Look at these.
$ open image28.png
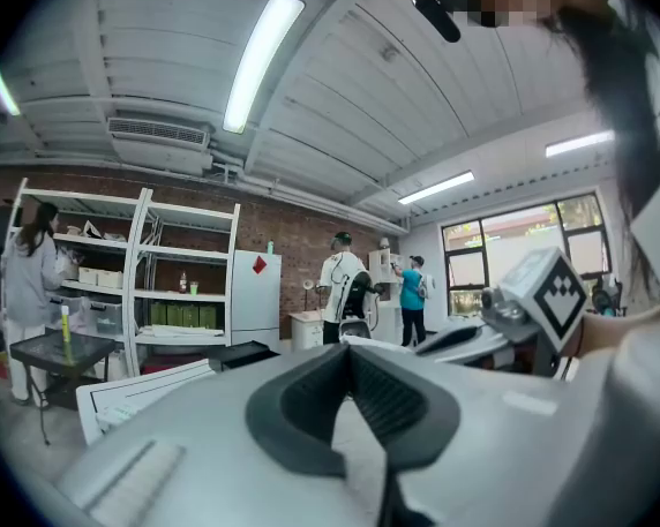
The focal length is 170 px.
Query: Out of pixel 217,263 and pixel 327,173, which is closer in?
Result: pixel 217,263
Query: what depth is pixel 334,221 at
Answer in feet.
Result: 11.1
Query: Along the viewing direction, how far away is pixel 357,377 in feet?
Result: 0.3
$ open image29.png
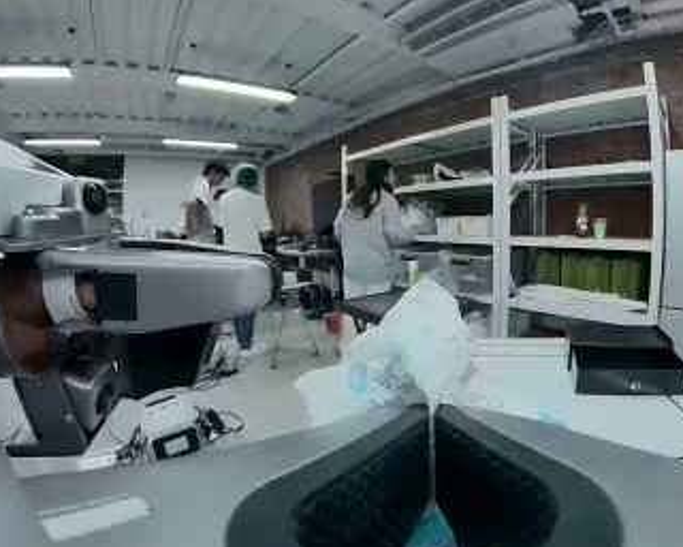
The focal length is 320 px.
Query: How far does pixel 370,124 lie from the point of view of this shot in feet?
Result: 14.1
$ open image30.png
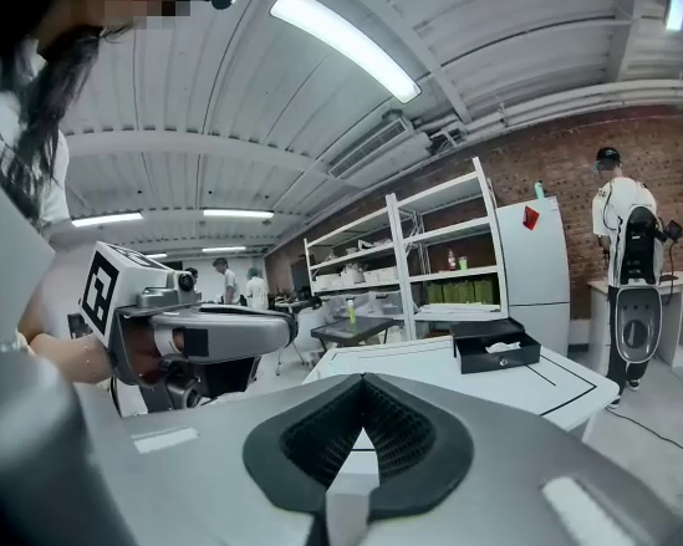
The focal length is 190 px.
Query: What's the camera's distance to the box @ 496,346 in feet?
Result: 1.5
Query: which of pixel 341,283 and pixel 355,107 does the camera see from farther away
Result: pixel 341,283
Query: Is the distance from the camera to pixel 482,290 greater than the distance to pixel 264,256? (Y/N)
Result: N
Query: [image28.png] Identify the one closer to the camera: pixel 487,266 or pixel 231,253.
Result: pixel 231,253
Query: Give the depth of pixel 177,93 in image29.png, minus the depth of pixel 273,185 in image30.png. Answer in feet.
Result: 2.7
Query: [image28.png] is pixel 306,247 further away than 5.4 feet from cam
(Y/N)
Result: Y
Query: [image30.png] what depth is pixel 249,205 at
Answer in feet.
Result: 12.3
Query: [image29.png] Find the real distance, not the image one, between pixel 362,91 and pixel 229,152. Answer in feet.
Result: 10.4
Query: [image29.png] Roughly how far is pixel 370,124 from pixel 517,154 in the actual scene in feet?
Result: 8.0
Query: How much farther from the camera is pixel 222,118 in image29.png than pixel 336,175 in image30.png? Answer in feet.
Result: 8.5
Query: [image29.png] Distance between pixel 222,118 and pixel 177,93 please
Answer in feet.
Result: 4.2
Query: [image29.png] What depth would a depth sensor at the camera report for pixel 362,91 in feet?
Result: 13.2
